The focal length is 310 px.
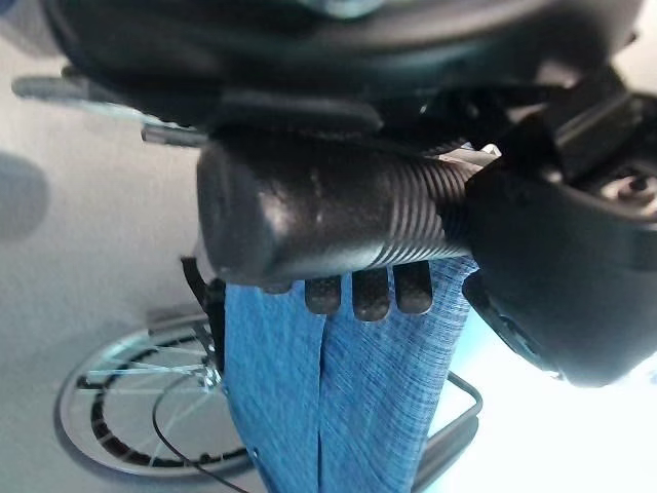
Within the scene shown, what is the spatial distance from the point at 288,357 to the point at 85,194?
1.982ft

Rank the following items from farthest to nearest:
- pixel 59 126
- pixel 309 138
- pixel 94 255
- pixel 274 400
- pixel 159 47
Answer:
pixel 94 255 > pixel 59 126 > pixel 274 400 > pixel 309 138 > pixel 159 47

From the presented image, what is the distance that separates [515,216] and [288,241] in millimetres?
47

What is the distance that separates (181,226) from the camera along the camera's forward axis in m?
0.779

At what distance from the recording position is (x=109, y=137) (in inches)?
24.72

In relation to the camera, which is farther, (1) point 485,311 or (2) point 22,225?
(2) point 22,225

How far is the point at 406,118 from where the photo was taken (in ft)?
0.204

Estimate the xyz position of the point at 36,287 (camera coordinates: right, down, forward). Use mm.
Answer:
(-623, 62, 626)

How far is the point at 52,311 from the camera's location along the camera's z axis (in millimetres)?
656

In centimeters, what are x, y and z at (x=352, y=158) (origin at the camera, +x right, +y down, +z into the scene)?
(0.2, -1.9, 6.1)

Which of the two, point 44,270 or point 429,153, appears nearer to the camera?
point 429,153

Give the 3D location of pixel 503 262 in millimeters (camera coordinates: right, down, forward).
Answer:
(37, 1, 72)

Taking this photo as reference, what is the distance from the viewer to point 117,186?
66.4 centimetres

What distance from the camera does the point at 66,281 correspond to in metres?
0.657

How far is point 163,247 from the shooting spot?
76.6 centimetres

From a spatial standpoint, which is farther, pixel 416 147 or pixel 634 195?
pixel 416 147

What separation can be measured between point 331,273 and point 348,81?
0.114ft

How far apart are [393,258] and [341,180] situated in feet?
0.086

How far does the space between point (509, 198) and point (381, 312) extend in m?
0.069

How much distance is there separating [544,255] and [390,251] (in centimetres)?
3.0

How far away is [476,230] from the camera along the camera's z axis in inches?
3.05

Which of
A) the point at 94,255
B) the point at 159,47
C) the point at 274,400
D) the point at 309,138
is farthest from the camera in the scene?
the point at 94,255

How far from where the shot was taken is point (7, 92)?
0.506 metres
